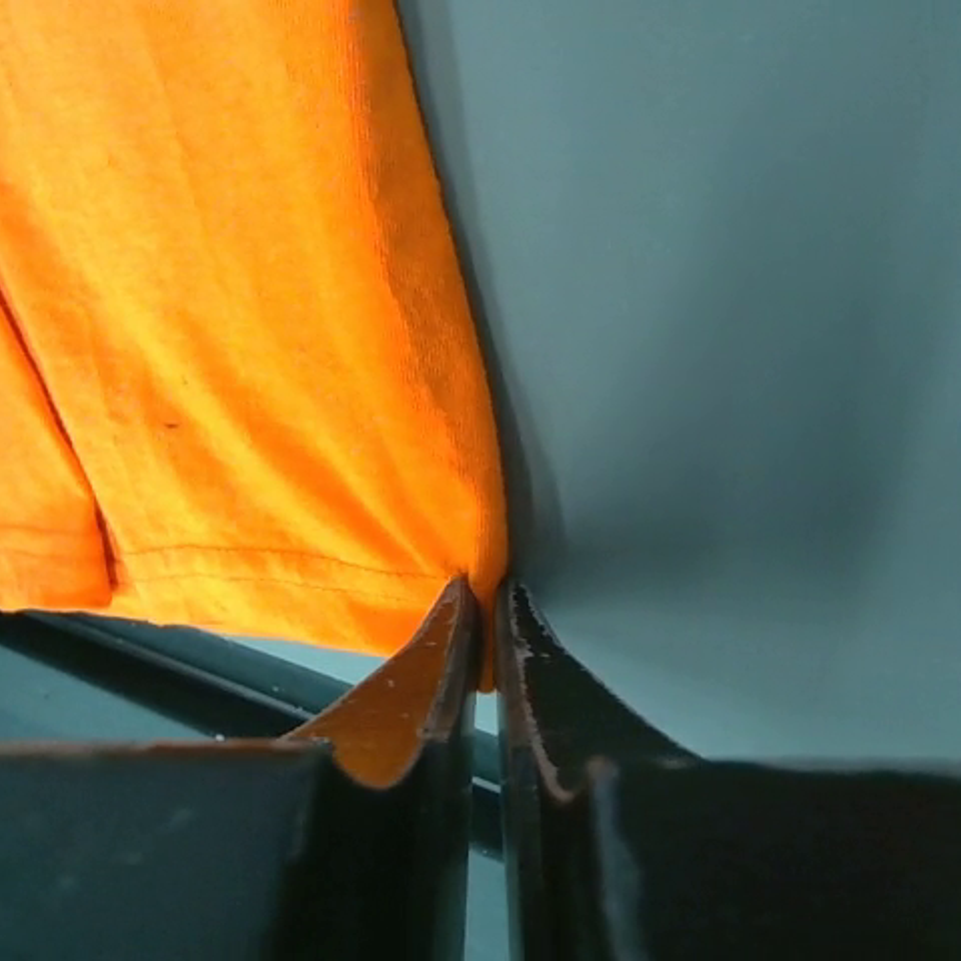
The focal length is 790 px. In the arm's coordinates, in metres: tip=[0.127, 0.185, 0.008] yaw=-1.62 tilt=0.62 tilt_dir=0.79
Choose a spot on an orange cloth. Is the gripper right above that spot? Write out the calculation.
Orange cloth: pixel (177, 379)
Where the gripper would land: (491, 591)
Error right in the picture ≈ -0.068 m
Error up in the picture ≈ 0.033 m
Picture right, in the arm's axes = (cos(yaw), sin(yaw)) = (cos(-1.62), sin(-1.62)) = (-0.049, -0.999)
Picture up, in the arm's axes = (-sin(yaw), cos(yaw)) = (0.999, -0.049)
Move = error right * picture right + error up * picture up = -0.068 * (-0.049, -0.999) + 0.033 * (0.999, -0.049) = (0.036, 0.066) m
Goal = tip + move = (0.127, 0.185) + (0.036, 0.066) = (0.163, 0.251) m
Length of the move = sqrt(0.036^2 + 0.066^2) = 0.075 m
Lined up (within 0.02 m)? 0.075 >= 0.02, so no
